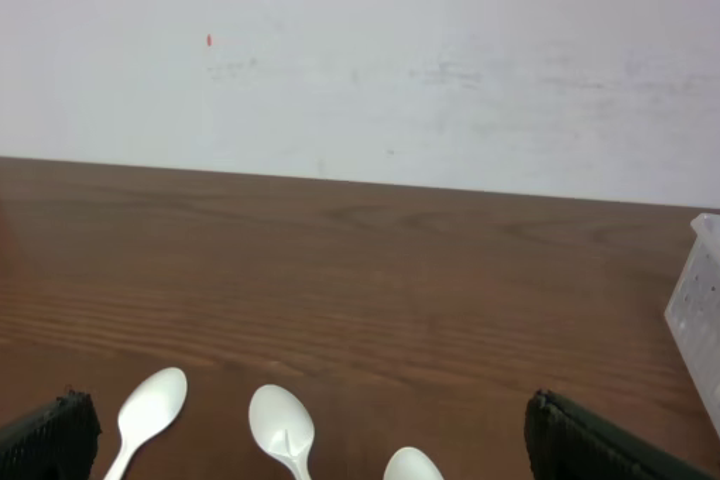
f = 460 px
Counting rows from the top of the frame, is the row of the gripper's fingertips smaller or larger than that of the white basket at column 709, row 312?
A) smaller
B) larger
B)
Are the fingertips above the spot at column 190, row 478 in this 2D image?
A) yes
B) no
A)
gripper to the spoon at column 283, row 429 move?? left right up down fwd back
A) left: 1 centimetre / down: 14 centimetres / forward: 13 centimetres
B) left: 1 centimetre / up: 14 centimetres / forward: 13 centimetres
A)
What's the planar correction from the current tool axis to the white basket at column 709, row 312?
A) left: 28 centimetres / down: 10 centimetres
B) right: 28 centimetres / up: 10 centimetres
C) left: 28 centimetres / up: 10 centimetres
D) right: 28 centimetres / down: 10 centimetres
D)
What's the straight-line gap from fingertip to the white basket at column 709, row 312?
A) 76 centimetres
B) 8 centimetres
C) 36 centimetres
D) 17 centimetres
C)
